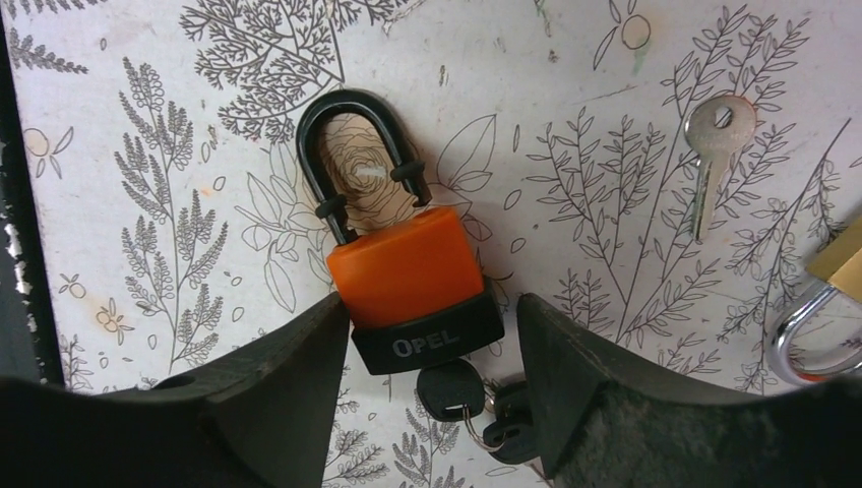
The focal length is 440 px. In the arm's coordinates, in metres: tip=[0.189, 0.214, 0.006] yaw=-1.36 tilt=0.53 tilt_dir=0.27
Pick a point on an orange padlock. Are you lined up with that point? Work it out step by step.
Orange padlock: at (417, 295)
Going straight down, the gripper lands at: (432, 302)
Gap right in the picture ≈ -0.004 m
Gap up in the picture ≈ 0.010 m
Picture right, in the arm's axes = (cos(yaw), sin(yaw)) = (cos(-1.36), sin(-1.36)) = (0.209, -0.978)
Picture up, in the arm's axes = (-sin(yaw), cos(yaw)) = (0.978, 0.209)
Move = gap right · picture right + gap up · picture up = -0.004 · (0.209, -0.978) + 0.010 · (0.978, 0.209) = (0.009, 0.006) m
Target = tip + move = (0.189, 0.214) + (0.009, 0.006) = (0.198, 0.220) m
Distance to move = √(0.009² + 0.006²) = 0.011 m
Lined up (within 0.02 m)? 0.011 < 0.02, so yes
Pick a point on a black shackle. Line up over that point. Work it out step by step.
Black shackle: at (340, 102)
Going straight down, the gripper lands at: (432, 302)
Gap right in the picture ≈ -0.026 m
Gap up in the picture ≈ 0.065 m
Picture right, in the arm's axes = (cos(yaw), sin(yaw)) = (cos(-1.36), sin(-1.36)) = (0.209, -0.978)
Picture up, in the arm's axes = (-sin(yaw), cos(yaw)) = (0.978, 0.209)
Move = gap right · picture right + gap up · picture up = -0.026 · (0.209, -0.978) + 0.065 · (0.978, 0.209) = (0.058, 0.039) m
Target = tip + move = (0.189, 0.214) + (0.058, 0.039) = (0.247, 0.253) m
Distance to move = √(0.058² + 0.039²) = 0.070 m
Lined up before the move (within 0.02 m)? 0.070 ≥ 0.02, so no
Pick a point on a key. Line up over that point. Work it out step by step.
Key: at (450, 386)
Going straight down, the gripper lands at: (432, 302)
Gap right in the picture ≈ 0.007 m
Gap up in the picture ≈ -0.026 m
Picture right, in the arm's axes = (cos(yaw), sin(yaw)) = (cos(-1.36), sin(-1.36)) = (0.209, -0.978)
Picture up, in the arm's axes = (-sin(yaw), cos(yaw)) = (0.978, 0.209)
Move = gap right · picture right + gap up · picture up = 0.007 · (0.209, -0.978) + (-0.026) · (0.978, 0.209) = (-0.024, -0.012) m
Target = tip + move = (0.189, 0.214) + (-0.024, -0.012) = (0.165, 0.202) m
Distance to move = √((-0.024)² + (-0.012)²) = 0.027 m
Lined up before the move (within 0.02 m)? 0.027 ≥ 0.02, so no
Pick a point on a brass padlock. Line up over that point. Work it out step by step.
Brass padlock: at (836, 264)
Going straight down, the gripper lands at: (432, 302)
Gap right in the picture ≈ 0.122 m
Gap up in the picture ≈ 0.019 m
Picture right, in the arm's axes = (cos(yaw), sin(yaw)) = (cos(-1.36), sin(-1.36)) = (0.209, -0.978)
Picture up, in the arm's axes = (-sin(yaw), cos(yaw)) = (0.978, 0.209)
Move = gap right · picture right + gap up · picture up = 0.122 · (0.209, -0.978) + 0.019 · (0.978, 0.209) = (0.044, -0.115) m
Target = tip + move = (0.189, 0.214) + (0.044, -0.115) = (0.233, 0.099) m
Distance to move = √(0.044² + (-0.115)²) = 0.123 m
Lined up before the move (within 0.02 m)? 0.123 ≥ 0.02, so no
